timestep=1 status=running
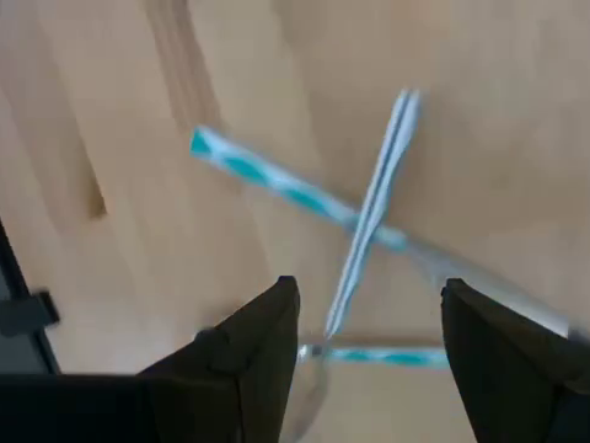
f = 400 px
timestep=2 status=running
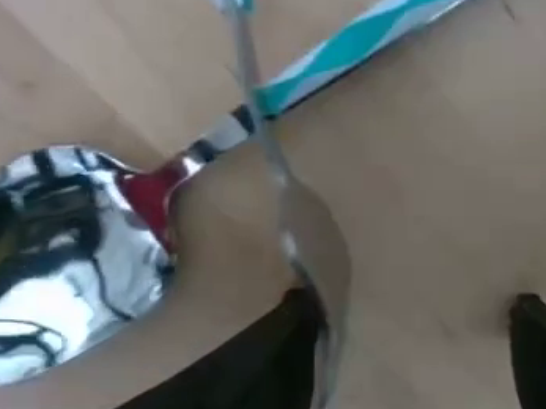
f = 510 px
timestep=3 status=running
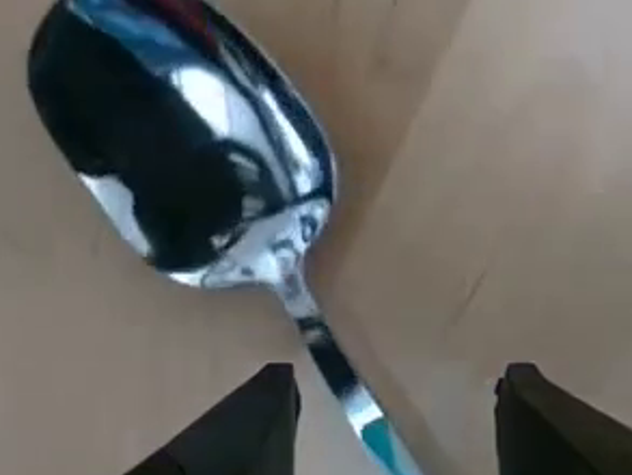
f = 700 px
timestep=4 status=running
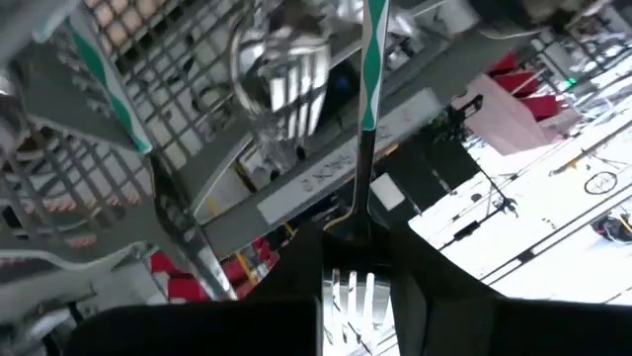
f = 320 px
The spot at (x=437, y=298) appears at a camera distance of 63 mm.
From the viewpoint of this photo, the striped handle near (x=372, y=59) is 86 mm away.
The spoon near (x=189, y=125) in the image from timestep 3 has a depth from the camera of 96 mm.
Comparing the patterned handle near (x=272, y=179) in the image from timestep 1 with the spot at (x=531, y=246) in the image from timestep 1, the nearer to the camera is the spot at (x=531, y=246) in the image from timestep 1.
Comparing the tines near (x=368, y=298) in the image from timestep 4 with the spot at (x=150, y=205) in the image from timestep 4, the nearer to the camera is the tines near (x=368, y=298) in the image from timestep 4.
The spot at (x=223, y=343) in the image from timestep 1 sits 67 mm from the camera.
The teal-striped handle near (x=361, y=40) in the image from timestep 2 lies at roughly 83 mm from the camera.
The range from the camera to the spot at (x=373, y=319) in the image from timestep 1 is 197 mm.
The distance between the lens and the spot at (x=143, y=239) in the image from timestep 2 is 98 mm.
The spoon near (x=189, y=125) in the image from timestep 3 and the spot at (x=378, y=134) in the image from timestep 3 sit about 29 mm from each other.
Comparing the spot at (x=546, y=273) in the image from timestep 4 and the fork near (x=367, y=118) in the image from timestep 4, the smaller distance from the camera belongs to the fork near (x=367, y=118) in the image from timestep 4.
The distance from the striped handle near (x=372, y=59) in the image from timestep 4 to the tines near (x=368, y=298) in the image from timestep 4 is 71 mm.
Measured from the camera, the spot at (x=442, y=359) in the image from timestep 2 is 100 mm away.
